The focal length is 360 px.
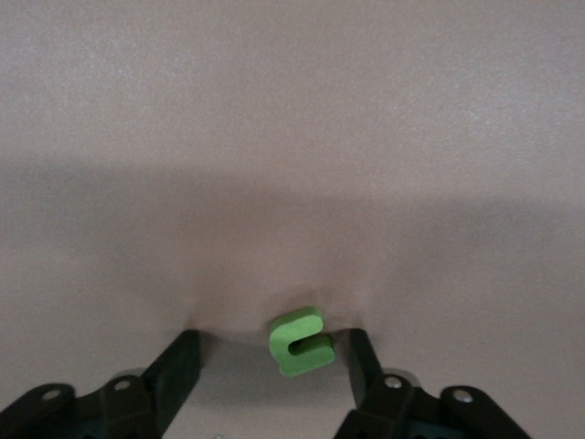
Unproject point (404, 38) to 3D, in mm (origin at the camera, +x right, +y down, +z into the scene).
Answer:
(39, -66, 126)

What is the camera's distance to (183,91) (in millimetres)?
128

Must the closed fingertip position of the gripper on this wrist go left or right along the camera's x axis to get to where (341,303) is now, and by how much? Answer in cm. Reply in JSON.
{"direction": "right", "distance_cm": 2.9}

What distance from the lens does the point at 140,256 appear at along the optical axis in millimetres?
140

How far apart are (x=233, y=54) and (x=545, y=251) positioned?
0.473 feet

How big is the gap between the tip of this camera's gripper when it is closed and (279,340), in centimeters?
3.1

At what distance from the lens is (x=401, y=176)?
136 mm

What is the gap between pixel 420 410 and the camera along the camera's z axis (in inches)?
4.15

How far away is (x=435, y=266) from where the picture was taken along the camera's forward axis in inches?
5.64

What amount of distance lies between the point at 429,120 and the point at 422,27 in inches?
1.27

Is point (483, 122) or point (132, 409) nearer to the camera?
point (132, 409)

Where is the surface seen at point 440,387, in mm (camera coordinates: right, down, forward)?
(64, 72, 154)

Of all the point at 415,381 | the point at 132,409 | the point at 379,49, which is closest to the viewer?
the point at 132,409

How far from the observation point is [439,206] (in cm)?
13.8

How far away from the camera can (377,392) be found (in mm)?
107

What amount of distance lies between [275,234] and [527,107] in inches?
4.19

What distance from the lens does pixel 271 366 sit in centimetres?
15.1

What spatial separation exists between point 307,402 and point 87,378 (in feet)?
0.313

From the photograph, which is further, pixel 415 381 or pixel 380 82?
pixel 415 381

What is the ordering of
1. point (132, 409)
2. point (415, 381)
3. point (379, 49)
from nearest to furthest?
point (132, 409) → point (379, 49) → point (415, 381)

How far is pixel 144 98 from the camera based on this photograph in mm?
129

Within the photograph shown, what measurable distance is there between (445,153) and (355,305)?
7.0 centimetres

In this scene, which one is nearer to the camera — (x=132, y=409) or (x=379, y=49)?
(x=132, y=409)

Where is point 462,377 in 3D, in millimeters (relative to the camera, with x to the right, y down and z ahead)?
(73, 67, 154)

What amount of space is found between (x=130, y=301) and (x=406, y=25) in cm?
14.9

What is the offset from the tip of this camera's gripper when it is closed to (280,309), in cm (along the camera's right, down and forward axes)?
(0.4, -2.7, -1.8)

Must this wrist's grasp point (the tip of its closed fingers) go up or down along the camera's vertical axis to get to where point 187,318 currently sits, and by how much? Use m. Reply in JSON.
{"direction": "up", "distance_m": 0.023}
